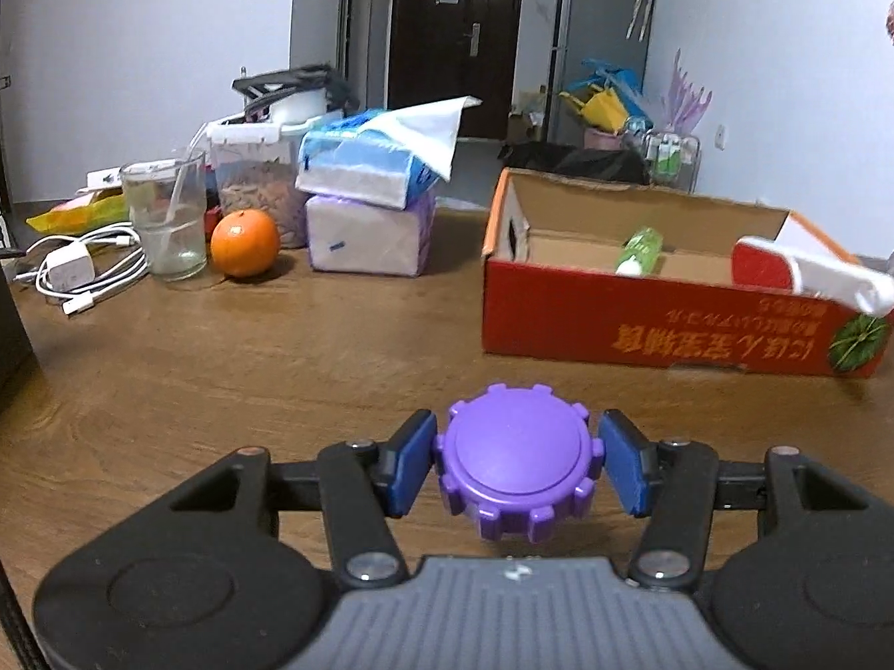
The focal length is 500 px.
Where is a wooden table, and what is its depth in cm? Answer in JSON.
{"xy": [257, 374], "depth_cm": 28.7}
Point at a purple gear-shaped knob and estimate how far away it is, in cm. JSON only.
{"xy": [520, 471], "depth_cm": 12.8}
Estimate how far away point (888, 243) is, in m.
0.883
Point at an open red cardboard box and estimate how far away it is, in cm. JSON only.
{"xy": [676, 331], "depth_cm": 32.0}
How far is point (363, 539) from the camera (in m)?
0.067
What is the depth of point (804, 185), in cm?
122.7
